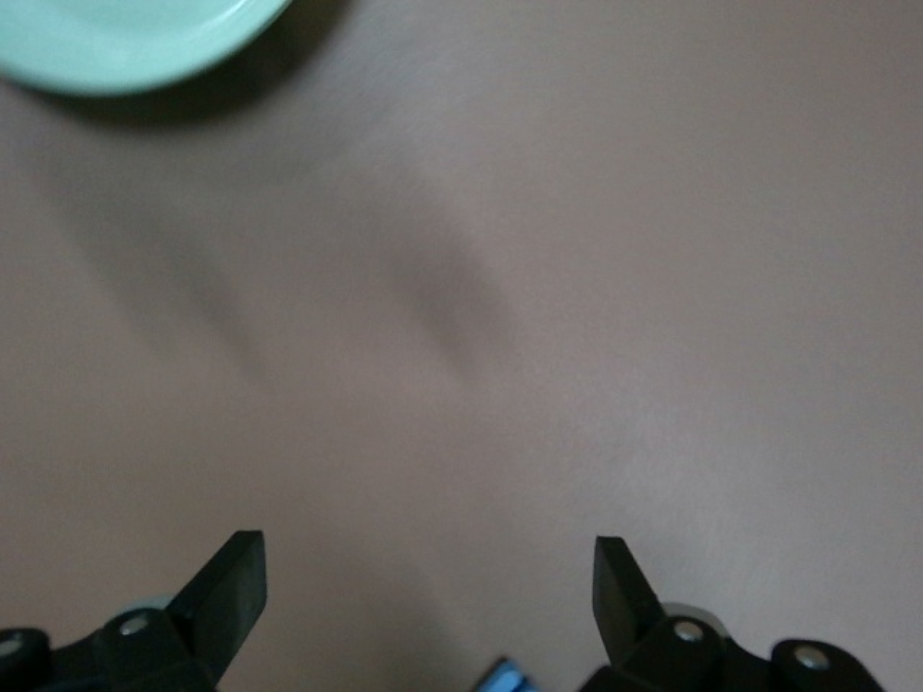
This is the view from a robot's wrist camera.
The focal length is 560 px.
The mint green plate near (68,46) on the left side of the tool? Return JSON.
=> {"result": true}
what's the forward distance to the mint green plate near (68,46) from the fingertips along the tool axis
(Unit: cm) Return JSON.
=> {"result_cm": 7.2}
